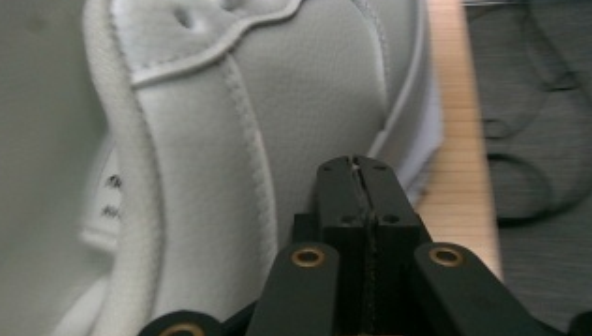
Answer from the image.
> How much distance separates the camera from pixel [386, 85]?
about 139 mm
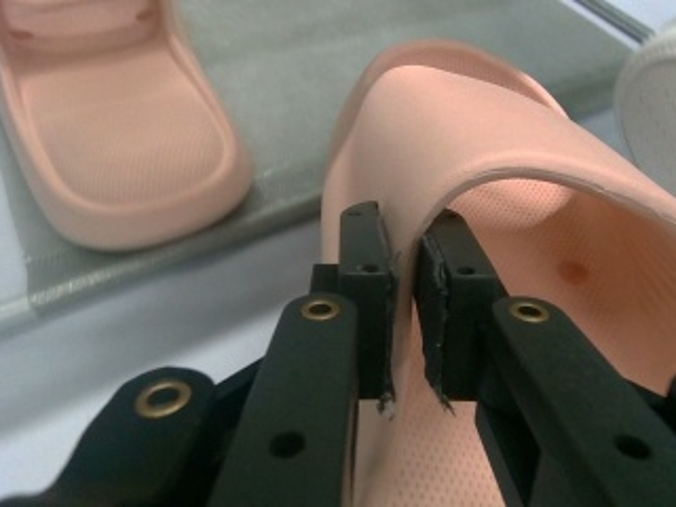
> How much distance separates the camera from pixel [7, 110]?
about 208 mm
